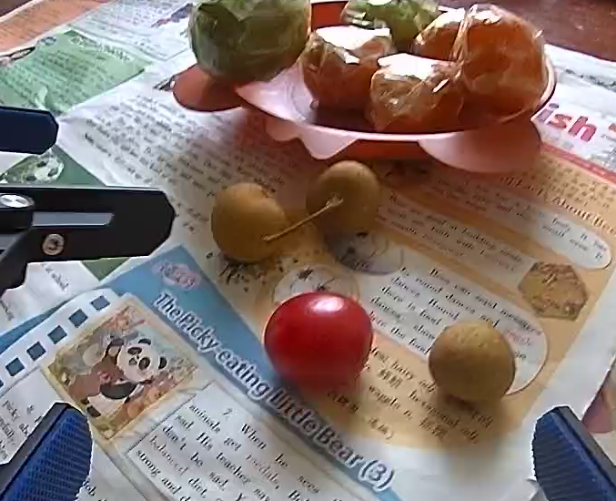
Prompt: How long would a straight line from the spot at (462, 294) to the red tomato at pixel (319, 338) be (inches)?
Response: About 2.3 inches

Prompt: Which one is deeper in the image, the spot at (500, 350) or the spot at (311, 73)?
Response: The spot at (311, 73)

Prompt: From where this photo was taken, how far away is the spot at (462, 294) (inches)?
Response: About 7.1 inches

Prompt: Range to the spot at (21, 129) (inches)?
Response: About 8.0 inches

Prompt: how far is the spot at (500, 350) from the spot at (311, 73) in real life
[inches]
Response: About 6.0 inches

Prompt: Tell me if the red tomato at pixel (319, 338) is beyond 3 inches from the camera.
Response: Yes

